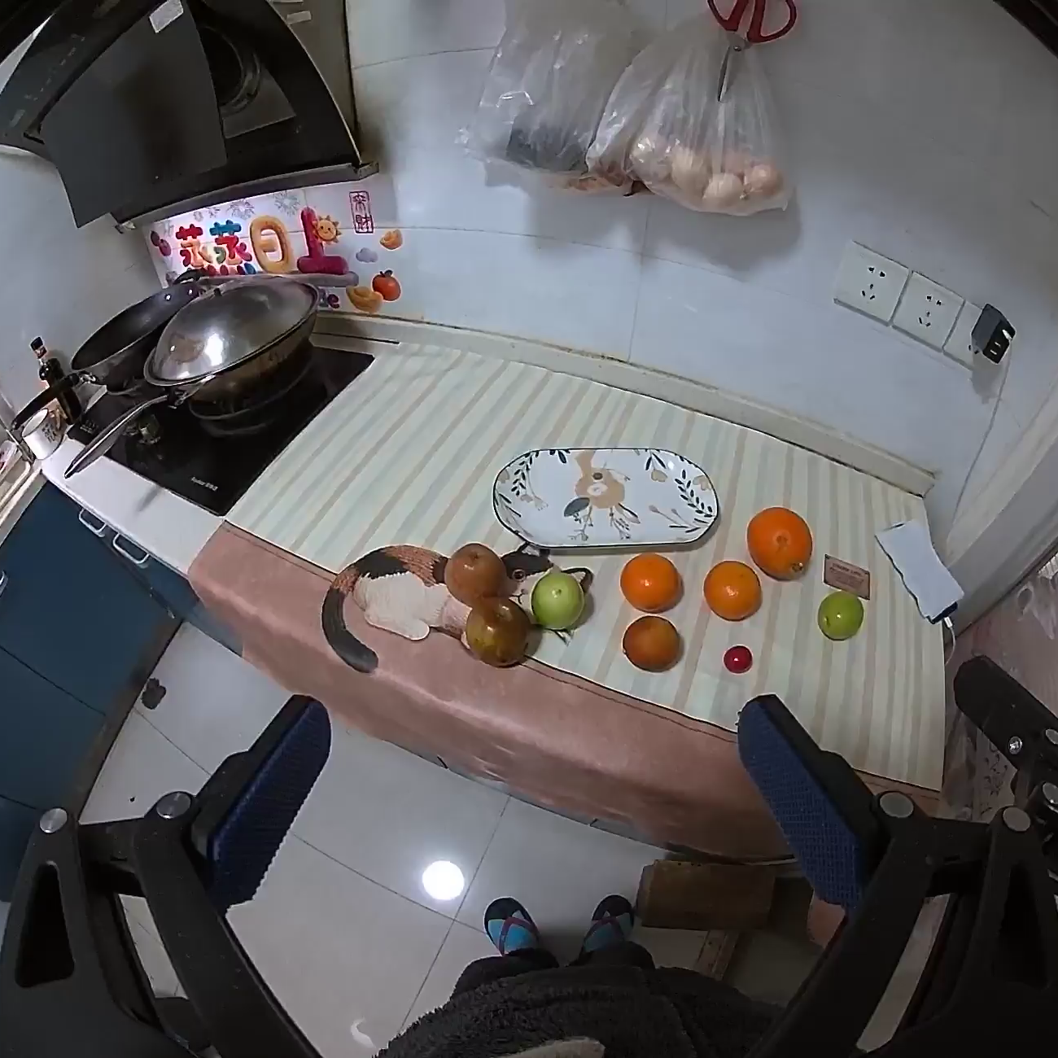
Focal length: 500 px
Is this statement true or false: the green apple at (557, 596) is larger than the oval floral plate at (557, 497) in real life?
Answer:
false
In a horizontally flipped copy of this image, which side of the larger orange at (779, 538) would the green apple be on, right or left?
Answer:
right
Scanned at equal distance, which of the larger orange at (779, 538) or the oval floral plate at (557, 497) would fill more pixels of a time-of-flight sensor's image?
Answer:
the oval floral plate
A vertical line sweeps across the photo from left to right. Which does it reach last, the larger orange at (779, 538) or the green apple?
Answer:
the larger orange
